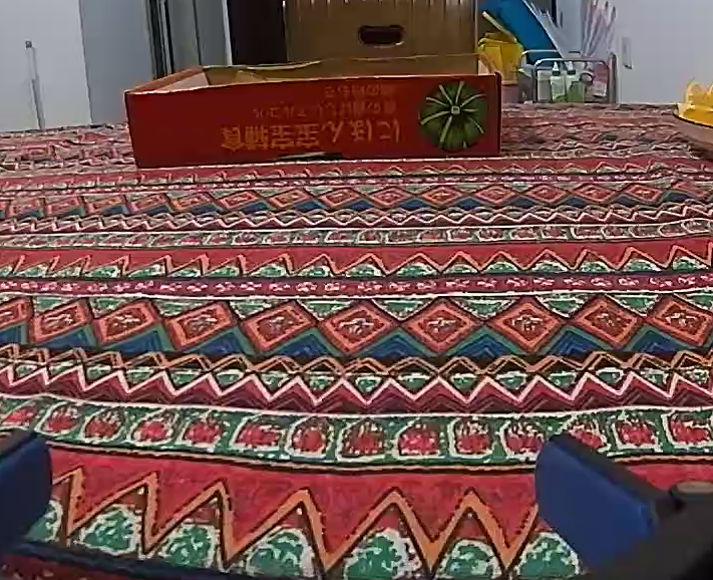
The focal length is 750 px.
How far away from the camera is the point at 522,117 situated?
2.576 ft

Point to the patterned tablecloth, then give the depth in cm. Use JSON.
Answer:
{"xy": [343, 304], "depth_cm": 34.2}

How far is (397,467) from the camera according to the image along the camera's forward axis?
0.223 m

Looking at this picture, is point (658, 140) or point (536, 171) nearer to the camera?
point (536, 171)

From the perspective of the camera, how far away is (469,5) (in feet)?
4.607

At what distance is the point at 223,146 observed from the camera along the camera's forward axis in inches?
24.86

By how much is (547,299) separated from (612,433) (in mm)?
111

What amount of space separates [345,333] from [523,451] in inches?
4.27

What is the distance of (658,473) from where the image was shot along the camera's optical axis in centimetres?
20.8

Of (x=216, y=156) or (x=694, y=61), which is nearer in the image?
(x=216, y=156)

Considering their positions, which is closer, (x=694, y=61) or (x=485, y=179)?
(x=485, y=179)

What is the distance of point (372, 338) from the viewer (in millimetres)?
307

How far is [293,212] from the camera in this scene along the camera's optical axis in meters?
0.487

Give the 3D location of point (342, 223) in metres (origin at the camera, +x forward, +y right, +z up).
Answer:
(0.462, -0.009, 0.041)

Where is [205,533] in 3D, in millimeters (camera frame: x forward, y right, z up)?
(196, -41, -68)

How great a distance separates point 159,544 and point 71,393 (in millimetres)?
100

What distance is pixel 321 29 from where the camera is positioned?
1.437m

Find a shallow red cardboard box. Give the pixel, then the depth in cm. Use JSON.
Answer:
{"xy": [313, 120], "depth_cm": 61.4}

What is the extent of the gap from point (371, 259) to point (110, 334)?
0.472 ft
